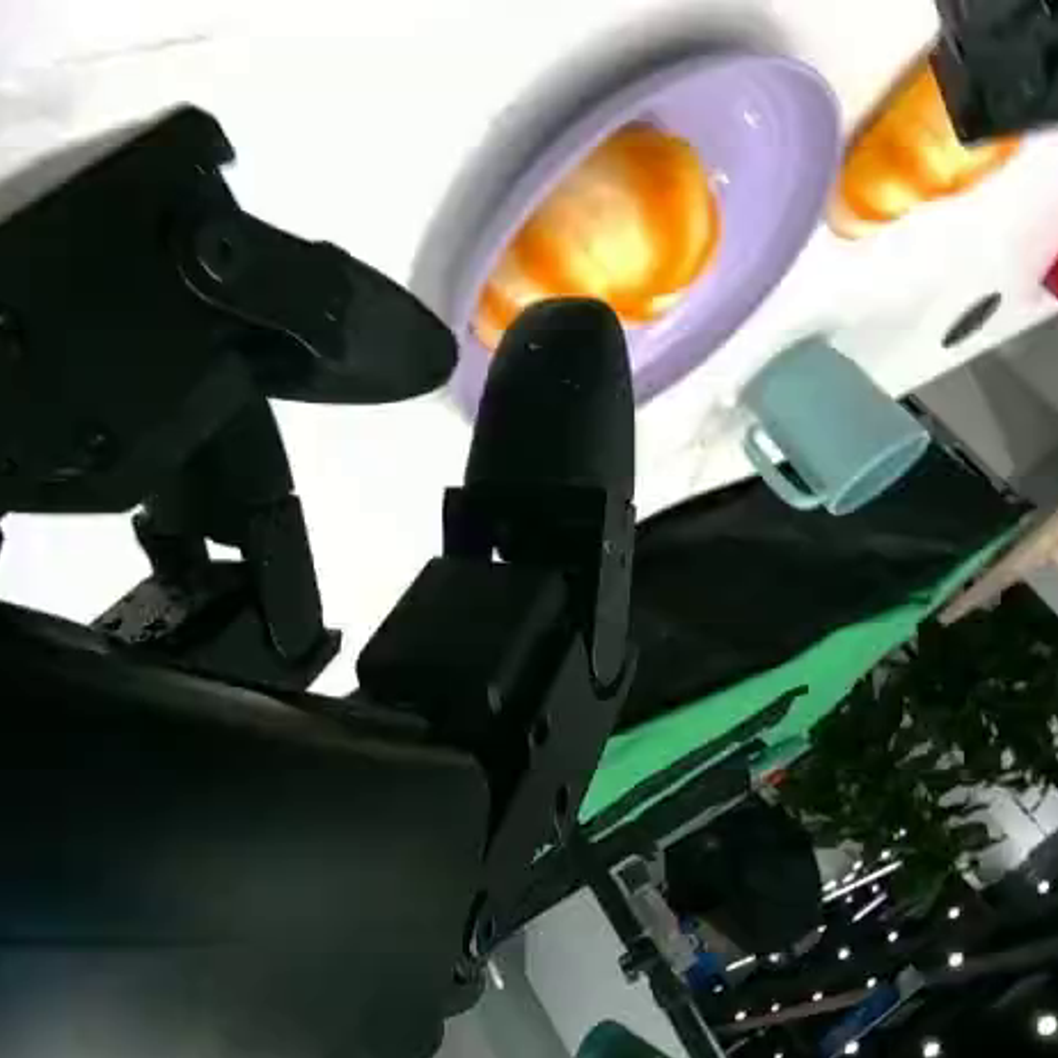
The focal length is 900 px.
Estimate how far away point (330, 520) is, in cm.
43.3
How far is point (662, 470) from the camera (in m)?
0.597
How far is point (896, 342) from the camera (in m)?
0.639
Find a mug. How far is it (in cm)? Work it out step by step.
Location: (850, 440)
Opposite edges: (760, 370), (882, 491)
Size in the image = sqrt((882 - 760)^2 + (491 - 370)^2) = 172 px
Real size: about 11.0 cm
Depth = focal length * real size / size in the image = 900 * 11.0 / 172 = 57.6 cm
